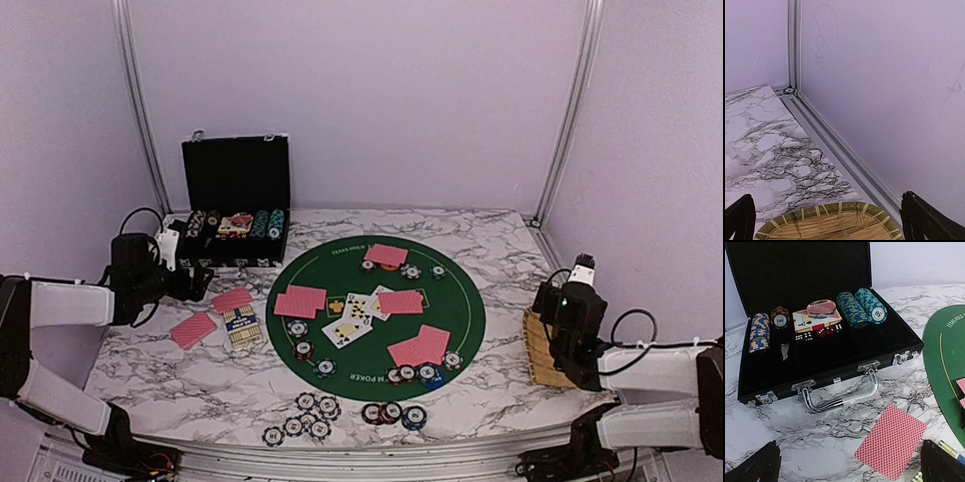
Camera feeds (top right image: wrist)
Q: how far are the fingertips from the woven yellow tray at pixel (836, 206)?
approx. 11.6 cm
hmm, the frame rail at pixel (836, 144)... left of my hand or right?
right
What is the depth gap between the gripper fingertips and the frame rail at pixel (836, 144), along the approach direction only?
approx. 25.2 cm
